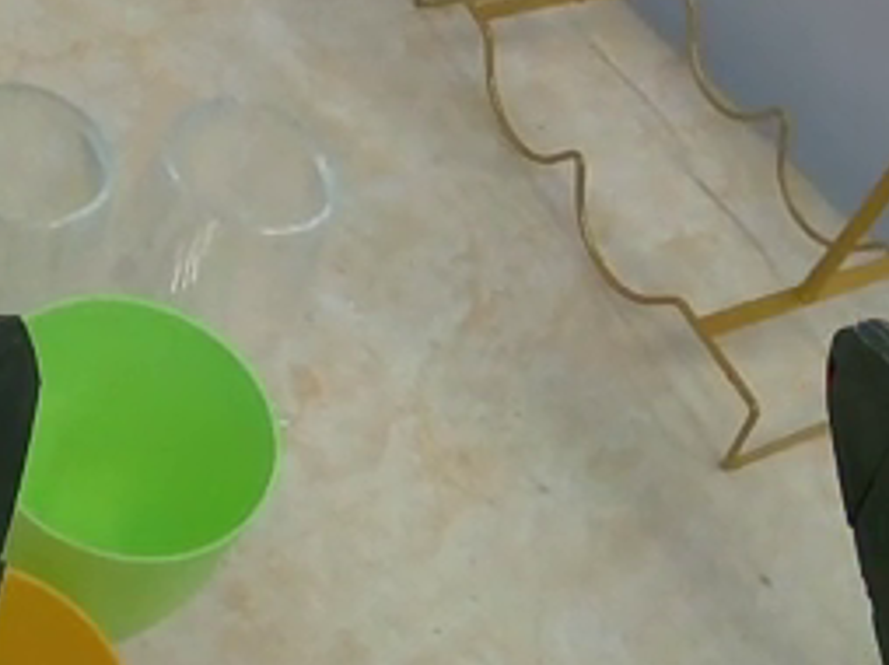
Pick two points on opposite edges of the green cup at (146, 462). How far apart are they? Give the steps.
Actual size ≈ 9.1 cm
Edge pixels: (130, 636), (161, 305)
Apparent size = √((161 - 130)² + (636 - 305)²) = 332 px
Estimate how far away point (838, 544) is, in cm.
68.2
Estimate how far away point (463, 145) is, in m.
0.77
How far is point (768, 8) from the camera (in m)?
0.96
